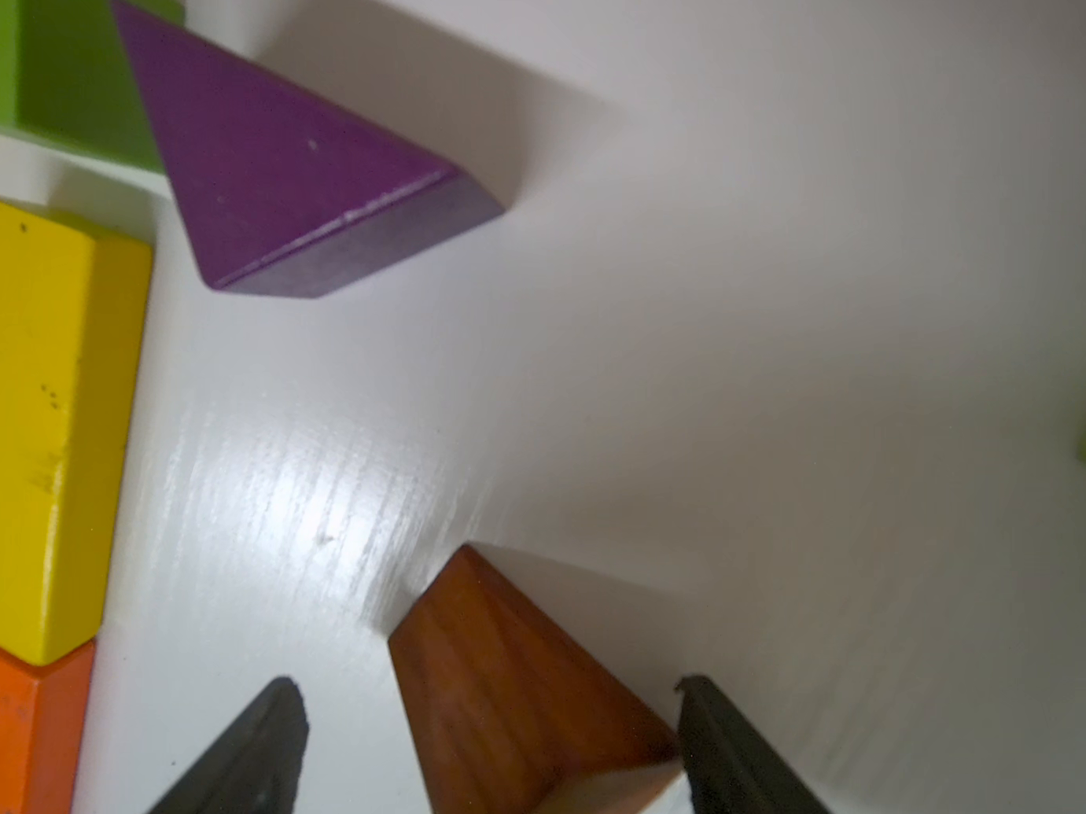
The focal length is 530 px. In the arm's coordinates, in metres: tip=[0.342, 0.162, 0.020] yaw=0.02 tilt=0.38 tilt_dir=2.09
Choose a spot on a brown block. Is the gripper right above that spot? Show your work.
Brown block: at (546, 756)
Where the gripper would land: (485, 712)
Error right in the picture ~ 0.012 m
Error up in the picture ~ 0.003 m
Picture right, in the arm's axes = (cos(yaw), sin(yaw)) = (cos(0.02), sin(0.02)) = (1.000, 0.020)
Picture up, in the arm's axes = (-sin(yaw), cos(yaw)) = (-0.020, 1.000)
Move = error right * picture right + error up * picture up = 0.012 * (1.000, 0.020) + 0.003 * (-0.020, 1.000) = (0.012, 0.003) m
New position = tip + move = (0.342, 0.162) + (0.012, 0.003) = (0.354, 0.165) m
Distance to move = sqrt(0.012**2 + 0.003**2) = 0.012 m
Lined up (within 0.02 m)? 0.012 < 0.02, so yes
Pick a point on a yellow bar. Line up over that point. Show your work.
Yellow bar: at (59, 277)
Where the gripper would land: (485, 712)
Error right in the picture ~ -0.084 m
Error up in the picture ~ 0.072 m
Picture right, in the arm's axes = (cos(yaw), sin(yaw)) = (cos(0.02), sin(0.02)) = (1.000, 0.020)
Picture up, in the arm's axes = (-sin(yaw), cos(yaw)) = (-0.020, 1.000)
Move = error right * picture right + error up * picture up = -0.084 * (1.000, 0.020) + 0.072 * (-0.020, 1.000) = (-0.085, 0.070) m
New position = tip + move = (0.342, 0.162) + (-0.085, 0.070) = (0.257, 0.232) m
Distance to move = sqrt((-0.085)**2 + 0.070**2) = 0.110 m
Already lined up (within 0.02 m)? 0.110 >= 0.02, so no
